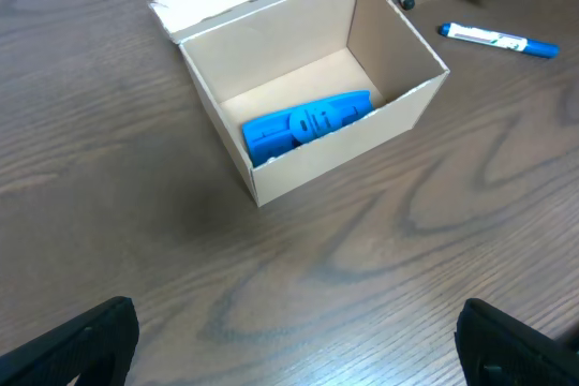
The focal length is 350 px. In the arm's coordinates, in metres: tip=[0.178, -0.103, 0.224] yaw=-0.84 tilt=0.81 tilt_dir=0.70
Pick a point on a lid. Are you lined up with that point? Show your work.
Lid: pixel (188, 16)
Spot straight below the gripper: (284, 321)
Gap right in the picture ≈ -0.120 m
Gap up in the picture ≈ 0.336 m
Picture right, in the arm's axes = (cos(yaw), sin(yaw)) = (cos(-0.84), sin(-0.84)) = (0.667, -0.745)
Picture up, in the arm's axes = (-sin(yaw), cos(yaw)) = (0.745, 0.667)
Move = gap right × picture right + gap up × picture up = -0.120 × (0.667, -0.745) + 0.336 × (0.745, 0.667) = (0.170, 0.314) m
Goal = tip + move = (0.178, -0.103) + (0.170, 0.314) = (0.348, 0.211) m
Distance to move = √(0.170² + 0.314²) = 0.357 m
Lined up (within 0.02 m)? 0.357 ≥ 0.02, so no
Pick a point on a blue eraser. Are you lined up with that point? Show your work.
Blue eraser: pixel (276, 133)
Spot straight below the gripper: (284, 321)
Gap right in the picture ≈ -0.012 m
Gap up in the picture ≈ 0.177 m
Picture right, in the arm's axes = (cos(yaw), sin(yaw)) = (cos(-0.84), sin(-0.84)) = (0.667, -0.745)
Picture up, in the arm's axes = (-sin(yaw), cos(yaw)) = (0.745, 0.667)
Move = gap right × picture right + gap up × picture up = -0.012 × (0.667, -0.745) + 0.177 × (0.745, 0.667) = (0.124, 0.127) m
Goal = tip + move = (0.178, -0.103) + (0.124, 0.127) = (0.302, 0.024) m
Distance to move = √(0.124² + 0.127²) = 0.177 m
Lined up (within 0.02 m)? 0.177 ≥ 0.02, so no
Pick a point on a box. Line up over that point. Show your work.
Box: pixel (278, 54)
Spot straight below the gripper: (284, 321)
Gap right in the picture ≈ -0.012 m
Gap up in the picture ≈ 0.266 m
Picture right, in the arm's axes = (cos(yaw), sin(yaw)) = (cos(-0.84), sin(-0.84)) = (0.667, -0.745)
Picture up, in the arm's axes = (-sin(yaw), cos(yaw)) = (0.745, 0.667)
Move = gap right × picture right + gap up × picture up = -0.012 × (0.667, -0.745) + 0.266 × (0.745, 0.667) = (0.190, 0.186) m
Goal = tip + move = (0.178, -0.103) + (0.190, 0.186) = (0.368, 0.083) m
Distance to move = √(0.190² + 0.186²) = 0.266 m
Lined up before moving (within 0.02 m)? 0.266 ≥ 0.02, so no
